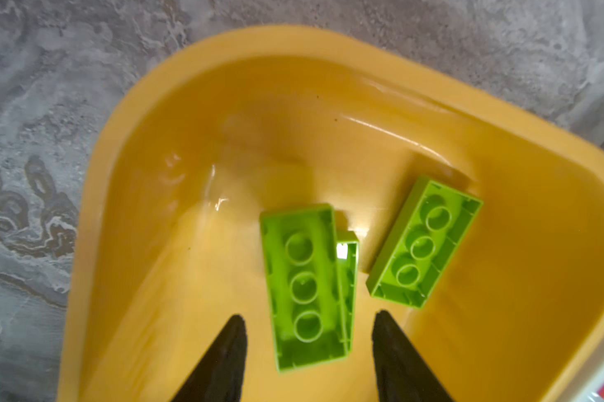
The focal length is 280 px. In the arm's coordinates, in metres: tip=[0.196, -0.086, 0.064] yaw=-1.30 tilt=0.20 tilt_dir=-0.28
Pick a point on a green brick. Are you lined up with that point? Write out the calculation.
Green brick: at (302, 285)
Spot straight below the gripper: (298, 273)
Error right in the image: about 0.002 m
Error up in the image: about -0.006 m
Image right, in the arm's axes = (cos(yaw), sin(yaw)) = (cos(-1.30), sin(-1.30)) = (0.267, -0.964)
Image up, in the arm's axes = (-sin(yaw), cos(yaw)) = (0.964, 0.267)
Move = error right * image right + error up * image up = 0.002 * (0.267, -0.964) + (-0.006) * (0.964, 0.267) = (-0.005, -0.004) m
New position = tip + move = (0.196, -0.086) + (-0.005, -0.004) = (0.191, -0.090) m
Distance to move = sqrt((-0.005)^2 + (-0.004)^2) = 0.006 m
Lined up (within 0.02 m)? 0.006 < 0.02, so yes
